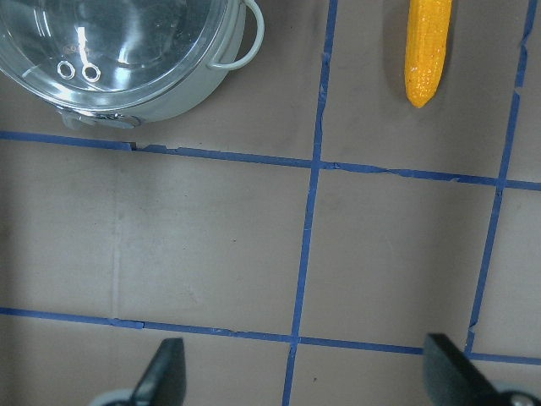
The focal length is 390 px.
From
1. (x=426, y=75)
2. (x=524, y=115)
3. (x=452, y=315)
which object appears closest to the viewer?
(x=426, y=75)

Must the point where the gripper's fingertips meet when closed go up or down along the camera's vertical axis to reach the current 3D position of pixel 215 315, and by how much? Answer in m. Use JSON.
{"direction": "down", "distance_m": 0.095}

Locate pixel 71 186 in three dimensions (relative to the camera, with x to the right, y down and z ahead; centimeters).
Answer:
(-26.2, -1.8, 50.0)

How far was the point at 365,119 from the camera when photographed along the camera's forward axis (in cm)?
48.3

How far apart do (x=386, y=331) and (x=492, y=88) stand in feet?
1.11

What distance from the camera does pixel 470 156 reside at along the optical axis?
489 millimetres

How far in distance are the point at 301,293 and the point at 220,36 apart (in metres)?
0.33

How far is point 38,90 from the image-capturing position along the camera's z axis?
354mm

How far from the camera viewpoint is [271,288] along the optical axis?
1.700ft

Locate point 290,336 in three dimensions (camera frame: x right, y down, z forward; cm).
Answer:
(2.0, 18.4, 52.8)

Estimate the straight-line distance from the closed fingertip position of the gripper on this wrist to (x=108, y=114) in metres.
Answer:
0.30

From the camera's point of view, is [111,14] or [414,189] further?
[414,189]

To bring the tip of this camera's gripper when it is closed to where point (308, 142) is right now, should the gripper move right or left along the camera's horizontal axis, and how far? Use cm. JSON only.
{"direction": "right", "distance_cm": 3.1}

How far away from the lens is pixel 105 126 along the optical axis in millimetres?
488

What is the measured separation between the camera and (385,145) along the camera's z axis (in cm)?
48.8

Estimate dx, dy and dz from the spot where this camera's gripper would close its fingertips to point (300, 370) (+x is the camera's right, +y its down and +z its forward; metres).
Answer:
(0.023, 0.173, 0.376)

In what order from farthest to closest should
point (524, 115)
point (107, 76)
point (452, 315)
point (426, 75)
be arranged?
point (452, 315) > point (524, 115) > point (426, 75) > point (107, 76)

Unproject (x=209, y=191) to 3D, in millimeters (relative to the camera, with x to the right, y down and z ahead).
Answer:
(-85, -11, 499)

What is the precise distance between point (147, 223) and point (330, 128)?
264 millimetres

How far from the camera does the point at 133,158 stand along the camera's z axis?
1.620 ft

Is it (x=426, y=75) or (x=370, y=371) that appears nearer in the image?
(x=426, y=75)

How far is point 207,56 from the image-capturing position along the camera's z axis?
1.139ft

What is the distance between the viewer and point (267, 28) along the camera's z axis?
1.533 ft

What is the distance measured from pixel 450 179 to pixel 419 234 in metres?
0.08

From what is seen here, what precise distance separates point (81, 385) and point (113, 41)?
458 millimetres

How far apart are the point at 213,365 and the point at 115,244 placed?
0.21 meters
